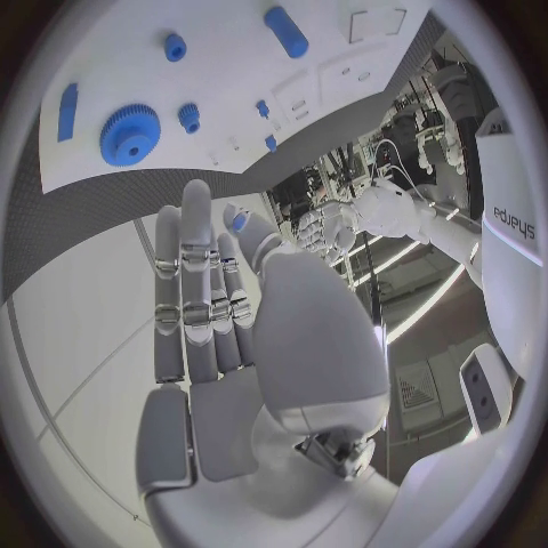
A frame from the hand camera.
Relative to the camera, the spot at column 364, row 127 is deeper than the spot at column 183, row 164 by 8 inches.
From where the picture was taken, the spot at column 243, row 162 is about 12 inches away.
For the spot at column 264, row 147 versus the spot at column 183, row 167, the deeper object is the spot at column 264, row 147.
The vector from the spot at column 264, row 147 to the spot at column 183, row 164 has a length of 7 inches.
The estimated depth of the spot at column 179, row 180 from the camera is 9 inches.
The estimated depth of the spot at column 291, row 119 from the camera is 8 inches.
